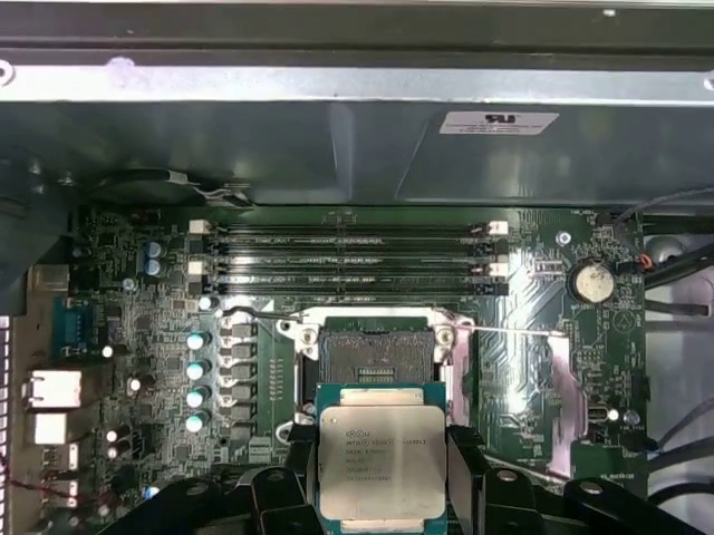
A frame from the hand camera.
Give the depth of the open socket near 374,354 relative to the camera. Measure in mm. 229
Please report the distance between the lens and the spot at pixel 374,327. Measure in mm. 230
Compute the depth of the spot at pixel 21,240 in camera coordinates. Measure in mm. 168
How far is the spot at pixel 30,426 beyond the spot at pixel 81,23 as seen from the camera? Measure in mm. 117
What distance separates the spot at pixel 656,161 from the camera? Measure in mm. 152
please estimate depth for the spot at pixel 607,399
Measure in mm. 232
